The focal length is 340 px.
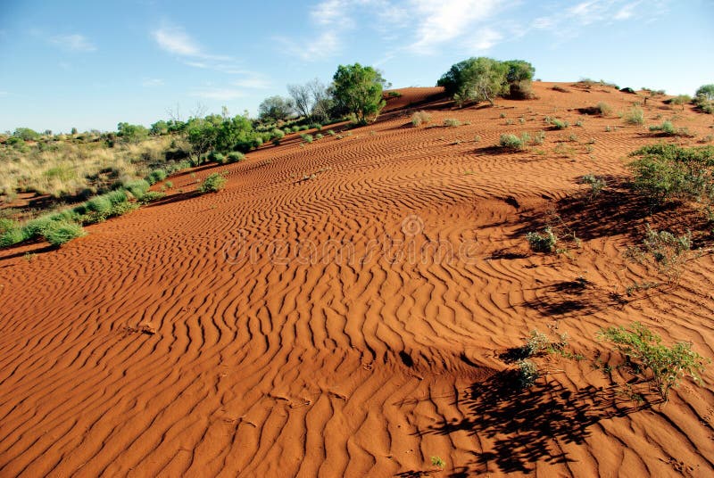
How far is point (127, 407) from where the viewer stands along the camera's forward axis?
11.2ft

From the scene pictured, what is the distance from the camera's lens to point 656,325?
347 cm

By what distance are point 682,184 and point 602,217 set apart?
1.29 meters

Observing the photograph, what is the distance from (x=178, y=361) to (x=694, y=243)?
708 centimetres

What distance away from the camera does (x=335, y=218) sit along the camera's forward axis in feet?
25.0

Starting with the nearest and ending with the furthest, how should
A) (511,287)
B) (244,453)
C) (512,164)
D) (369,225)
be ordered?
(244,453) → (511,287) → (369,225) → (512,164)

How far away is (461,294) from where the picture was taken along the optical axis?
4.43 meters

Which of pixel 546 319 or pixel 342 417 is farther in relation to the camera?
pixel 546 319

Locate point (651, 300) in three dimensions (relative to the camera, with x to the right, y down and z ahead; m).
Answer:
(3.37, 0.71, 3.85)

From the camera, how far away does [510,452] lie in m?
2.46

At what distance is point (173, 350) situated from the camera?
422 cm

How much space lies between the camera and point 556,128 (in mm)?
13180

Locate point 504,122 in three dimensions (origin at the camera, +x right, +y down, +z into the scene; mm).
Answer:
(6748, -5321, 15391)

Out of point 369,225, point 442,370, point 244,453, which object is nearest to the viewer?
point 244,453

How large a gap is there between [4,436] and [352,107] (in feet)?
80.4

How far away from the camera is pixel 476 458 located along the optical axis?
97.2 inches

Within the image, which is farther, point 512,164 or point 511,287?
point 512,164

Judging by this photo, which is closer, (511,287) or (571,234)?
(511,287)

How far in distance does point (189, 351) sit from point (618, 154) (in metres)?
11.1

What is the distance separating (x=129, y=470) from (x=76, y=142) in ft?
156

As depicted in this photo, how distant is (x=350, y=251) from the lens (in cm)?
602

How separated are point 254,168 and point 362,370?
1503 cm

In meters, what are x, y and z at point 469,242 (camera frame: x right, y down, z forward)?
(1.92, 0.05, 5.78)
